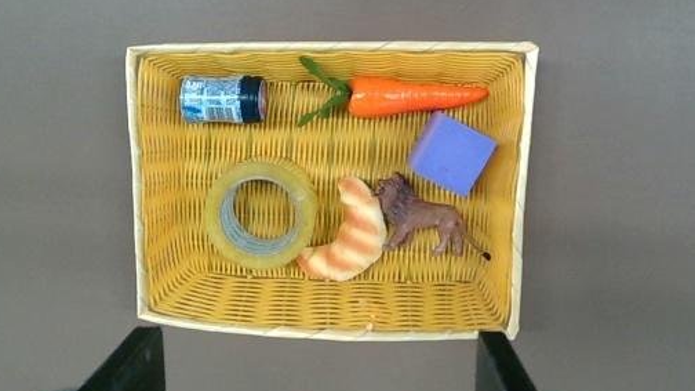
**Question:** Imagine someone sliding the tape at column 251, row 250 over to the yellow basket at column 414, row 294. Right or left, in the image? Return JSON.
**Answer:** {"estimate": "right"}

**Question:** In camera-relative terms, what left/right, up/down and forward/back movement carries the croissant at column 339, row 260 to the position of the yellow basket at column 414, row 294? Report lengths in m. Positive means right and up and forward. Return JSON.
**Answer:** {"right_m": 0.079, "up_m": -0.040, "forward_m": 0.014}

